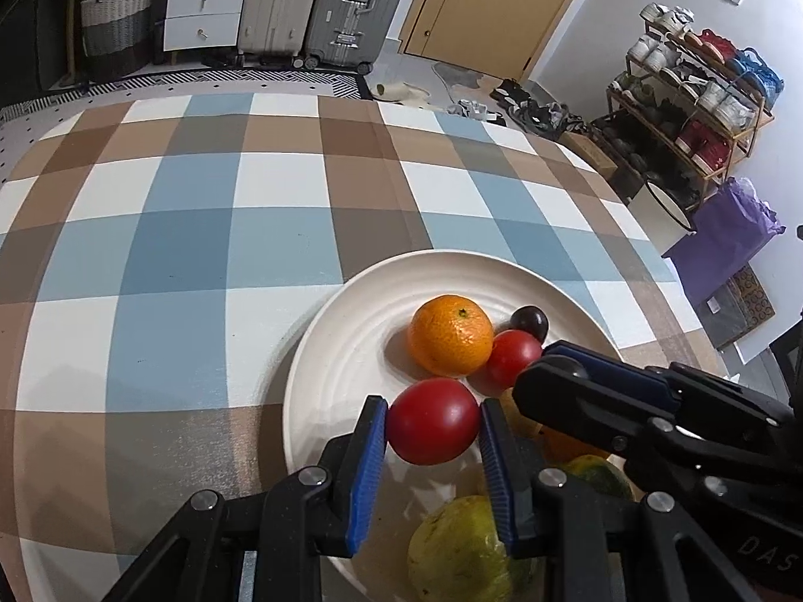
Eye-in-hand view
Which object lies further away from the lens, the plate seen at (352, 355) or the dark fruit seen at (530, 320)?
The dark fruit is further away.
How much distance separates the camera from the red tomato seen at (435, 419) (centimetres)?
11.0 centimetres or so.
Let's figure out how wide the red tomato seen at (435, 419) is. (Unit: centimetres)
roughly 3.2 centimetres
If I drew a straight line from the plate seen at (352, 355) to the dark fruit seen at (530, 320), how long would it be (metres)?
Around 0.097 metres, point to point.
